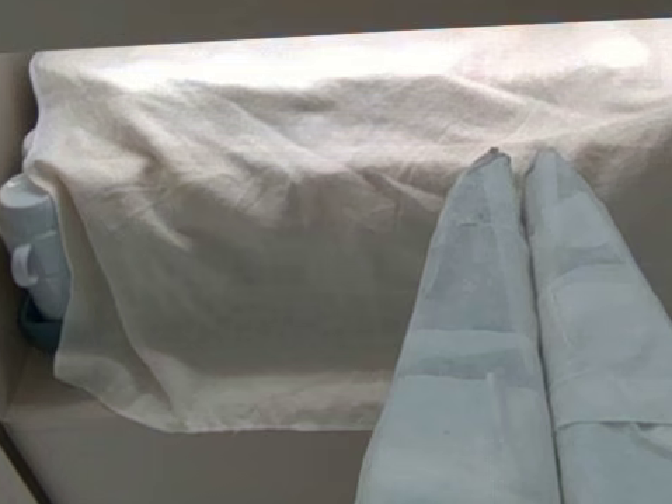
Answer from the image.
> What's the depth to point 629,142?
Roughly 30.3in from the viewpoint.
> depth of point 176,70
Depth: 34.1in.
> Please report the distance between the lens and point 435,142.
32.3in or so.
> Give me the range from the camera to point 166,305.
Approximately 34.1in.
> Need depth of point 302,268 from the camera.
Somewhere near 33.4in.
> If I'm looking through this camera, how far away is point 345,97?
About 33.3in.
